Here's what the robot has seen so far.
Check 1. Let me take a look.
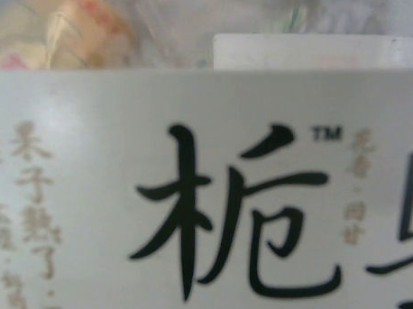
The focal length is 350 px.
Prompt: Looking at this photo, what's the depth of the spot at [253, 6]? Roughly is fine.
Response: It's about 10 inches away.

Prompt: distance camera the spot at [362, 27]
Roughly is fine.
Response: The depth is 9 inches.

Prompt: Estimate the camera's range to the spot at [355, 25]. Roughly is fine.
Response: It's about 9 inches away.

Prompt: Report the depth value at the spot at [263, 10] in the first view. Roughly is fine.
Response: I'd say 10 inches.

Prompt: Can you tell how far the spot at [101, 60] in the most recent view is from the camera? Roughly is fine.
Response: Around 8 inches.

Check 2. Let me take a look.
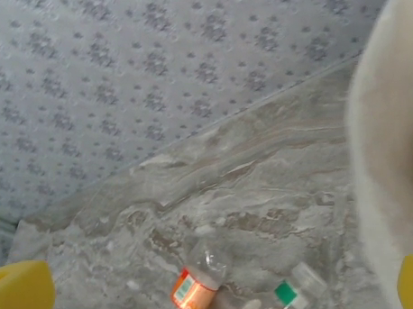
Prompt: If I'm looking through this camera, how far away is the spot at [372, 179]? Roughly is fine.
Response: About 5 inches from the camera.

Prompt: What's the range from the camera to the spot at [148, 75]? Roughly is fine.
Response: That's 23 inches.

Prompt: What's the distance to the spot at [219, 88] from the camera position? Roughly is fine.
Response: That's 25 inches.

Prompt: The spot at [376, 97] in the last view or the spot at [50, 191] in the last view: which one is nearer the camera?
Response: Pretty sure it's the spot at [376, 97] in the last view.

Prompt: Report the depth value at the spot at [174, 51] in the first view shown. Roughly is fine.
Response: Its depth is about 10 inches.

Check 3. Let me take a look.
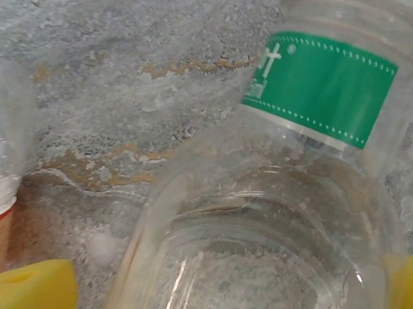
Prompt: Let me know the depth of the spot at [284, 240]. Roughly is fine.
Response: It's roughly 5 inches from the lens.

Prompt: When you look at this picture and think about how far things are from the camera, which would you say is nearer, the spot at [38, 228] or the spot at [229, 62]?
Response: The spot at [229, 62] is the nearer one.

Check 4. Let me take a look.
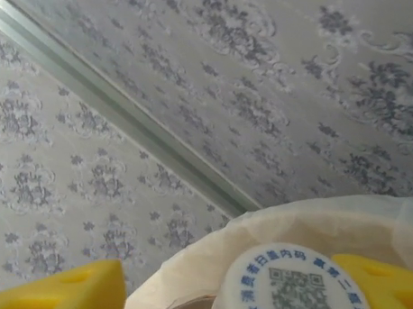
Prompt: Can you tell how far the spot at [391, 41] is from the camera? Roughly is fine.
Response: 5 inches or so.

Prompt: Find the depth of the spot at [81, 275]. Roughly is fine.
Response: Its depth is about 3 inches.

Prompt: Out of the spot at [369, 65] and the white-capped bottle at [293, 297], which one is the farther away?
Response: Farther: the spot at [369, 65]

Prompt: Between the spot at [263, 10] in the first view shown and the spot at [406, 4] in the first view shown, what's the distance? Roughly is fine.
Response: They're about 4 inches apart.

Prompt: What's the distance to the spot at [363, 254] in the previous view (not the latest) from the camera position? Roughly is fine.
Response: Estimated at 4 inches.

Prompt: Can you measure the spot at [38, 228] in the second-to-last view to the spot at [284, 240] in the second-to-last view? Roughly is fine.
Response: My estimate is 4 inches.

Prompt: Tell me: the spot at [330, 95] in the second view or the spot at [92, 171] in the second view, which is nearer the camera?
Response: The spot at [330, 95] in the second view is nearer the lens.

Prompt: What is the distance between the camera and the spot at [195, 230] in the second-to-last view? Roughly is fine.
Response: I'd estimate 5 inches.

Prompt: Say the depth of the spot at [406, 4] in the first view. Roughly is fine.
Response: The spot at [406, 4] in the first view sits about 9 inches away.

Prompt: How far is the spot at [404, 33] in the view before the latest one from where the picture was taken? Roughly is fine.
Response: Depth: 4 inches.

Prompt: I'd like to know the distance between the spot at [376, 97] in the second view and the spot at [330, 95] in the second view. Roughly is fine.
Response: About 16 inches.

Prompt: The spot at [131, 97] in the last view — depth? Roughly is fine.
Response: Looks like 17 inches.

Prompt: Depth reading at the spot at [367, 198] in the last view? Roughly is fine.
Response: Close to 5 inches.

